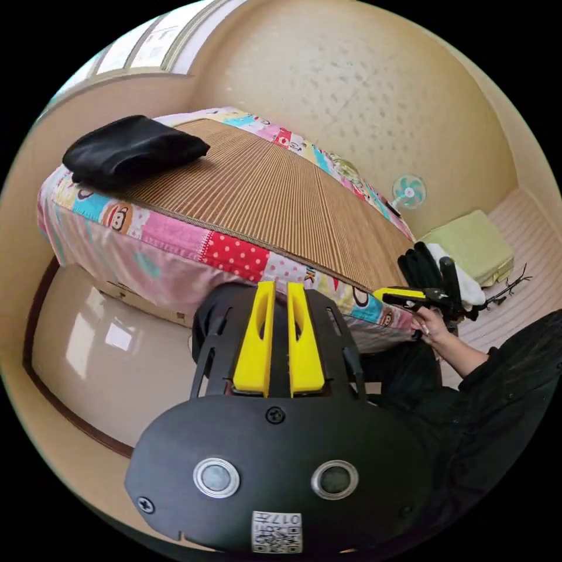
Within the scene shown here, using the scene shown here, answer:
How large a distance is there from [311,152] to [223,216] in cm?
122.5

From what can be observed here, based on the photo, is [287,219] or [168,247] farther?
[287,219]

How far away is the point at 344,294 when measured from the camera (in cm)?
39.3

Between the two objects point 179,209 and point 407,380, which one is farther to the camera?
point 407,380

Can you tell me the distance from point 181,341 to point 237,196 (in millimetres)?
703

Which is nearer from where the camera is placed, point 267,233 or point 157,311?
point 267,233

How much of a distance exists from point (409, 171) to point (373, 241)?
5.194 feet

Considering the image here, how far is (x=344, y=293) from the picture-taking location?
15.52 inches

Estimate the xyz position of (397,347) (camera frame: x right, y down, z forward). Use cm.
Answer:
(52.6, 27.9, 63.6)

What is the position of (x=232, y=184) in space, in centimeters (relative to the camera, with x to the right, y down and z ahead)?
(-14.1, -28.2, 39.4)

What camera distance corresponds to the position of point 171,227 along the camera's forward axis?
25.6cm

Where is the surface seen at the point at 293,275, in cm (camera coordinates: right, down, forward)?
(1.9, -2.4, 34.0)

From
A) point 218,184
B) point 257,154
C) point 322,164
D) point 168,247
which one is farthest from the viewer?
point 322,164

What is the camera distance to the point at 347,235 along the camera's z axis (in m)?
0.553

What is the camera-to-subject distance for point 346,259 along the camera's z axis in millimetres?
462

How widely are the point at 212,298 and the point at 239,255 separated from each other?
9.6 cm

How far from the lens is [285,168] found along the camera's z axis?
61.4cm

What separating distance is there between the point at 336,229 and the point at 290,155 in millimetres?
608

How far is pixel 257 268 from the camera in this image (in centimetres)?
31.2

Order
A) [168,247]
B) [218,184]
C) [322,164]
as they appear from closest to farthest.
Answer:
1. [168,247]
2. [218,184]
3. [322,164]

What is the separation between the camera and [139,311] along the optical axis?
25.40 inches

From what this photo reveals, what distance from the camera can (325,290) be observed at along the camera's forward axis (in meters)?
0.370

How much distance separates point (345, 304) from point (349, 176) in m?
1.329
